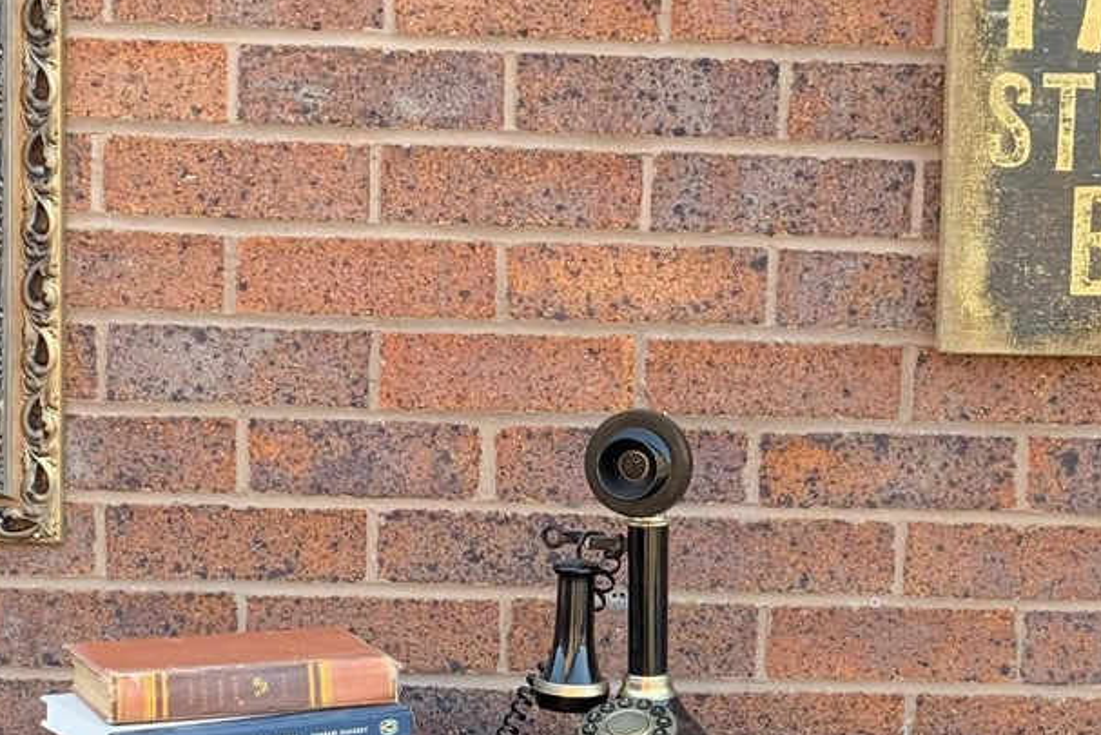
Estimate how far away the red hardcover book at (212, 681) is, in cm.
219.1
